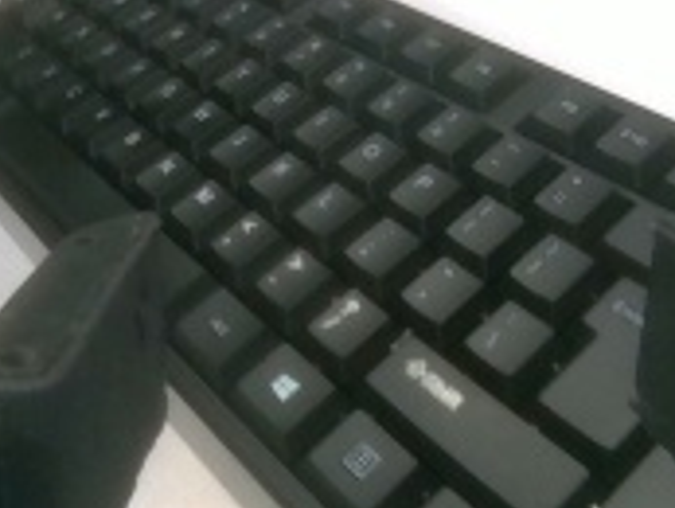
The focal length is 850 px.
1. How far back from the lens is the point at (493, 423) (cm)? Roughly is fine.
Approx. 16cm
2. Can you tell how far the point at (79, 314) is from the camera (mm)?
Approx. 76mm
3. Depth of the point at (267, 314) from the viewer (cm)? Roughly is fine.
Approx. 19cm
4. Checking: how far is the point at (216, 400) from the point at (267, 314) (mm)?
Approx. 23mm
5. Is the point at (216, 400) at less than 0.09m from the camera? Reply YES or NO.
NO
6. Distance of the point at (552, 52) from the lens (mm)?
Approx. 262mm
